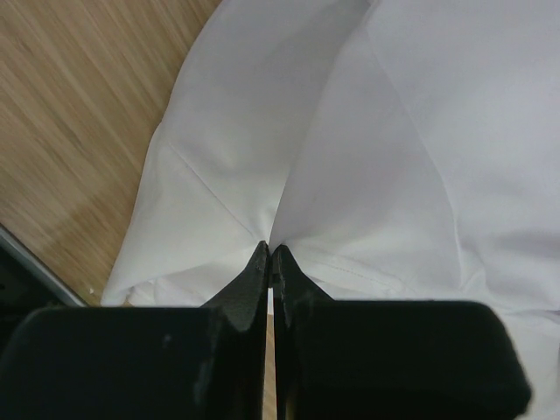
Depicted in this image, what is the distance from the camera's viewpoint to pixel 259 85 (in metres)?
0.193

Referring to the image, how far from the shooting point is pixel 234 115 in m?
0.198

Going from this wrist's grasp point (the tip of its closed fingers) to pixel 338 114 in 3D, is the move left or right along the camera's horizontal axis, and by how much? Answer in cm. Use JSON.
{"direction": "right", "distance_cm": 3.7}

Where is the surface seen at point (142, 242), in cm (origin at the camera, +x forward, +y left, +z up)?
(22.5, 9.1, -2.0)

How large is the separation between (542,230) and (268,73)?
222mm

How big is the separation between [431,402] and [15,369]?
1.44 inches

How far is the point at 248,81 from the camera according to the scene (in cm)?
19.1

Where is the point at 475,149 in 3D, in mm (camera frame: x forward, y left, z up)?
(216, -123, 40)

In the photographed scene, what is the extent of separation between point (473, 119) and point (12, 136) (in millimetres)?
274

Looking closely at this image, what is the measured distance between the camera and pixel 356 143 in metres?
0.209

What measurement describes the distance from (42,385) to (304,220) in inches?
7.59

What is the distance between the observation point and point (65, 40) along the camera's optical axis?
0.178m

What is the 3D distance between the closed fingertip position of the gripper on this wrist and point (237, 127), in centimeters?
8.8

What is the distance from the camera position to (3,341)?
226mm

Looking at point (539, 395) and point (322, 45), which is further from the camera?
point (539, 395)

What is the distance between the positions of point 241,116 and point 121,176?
0.281ft

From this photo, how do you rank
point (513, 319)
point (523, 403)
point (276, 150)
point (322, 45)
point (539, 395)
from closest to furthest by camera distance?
point (523, 403)
point (322, 45)
point (276, 150)
point (513, 319)
point (539, 395)

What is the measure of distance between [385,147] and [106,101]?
16.7 centimetres

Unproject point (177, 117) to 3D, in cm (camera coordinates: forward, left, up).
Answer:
(19.7, 6.0, 5.4)

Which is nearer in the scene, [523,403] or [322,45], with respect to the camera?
[523,403]

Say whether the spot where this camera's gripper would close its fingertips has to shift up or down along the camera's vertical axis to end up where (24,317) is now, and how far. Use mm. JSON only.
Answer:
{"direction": "down", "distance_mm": 57}

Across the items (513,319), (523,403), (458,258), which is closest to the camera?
(523,403)

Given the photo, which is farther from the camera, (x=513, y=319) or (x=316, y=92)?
(x=513, y=319)

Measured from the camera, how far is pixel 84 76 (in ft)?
0.613

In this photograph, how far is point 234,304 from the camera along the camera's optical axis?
0.085 metres

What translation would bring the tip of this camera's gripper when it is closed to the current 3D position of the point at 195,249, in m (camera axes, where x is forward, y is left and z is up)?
(0.080, 0.054, -0.007)

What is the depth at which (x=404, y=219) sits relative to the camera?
0.230 metres
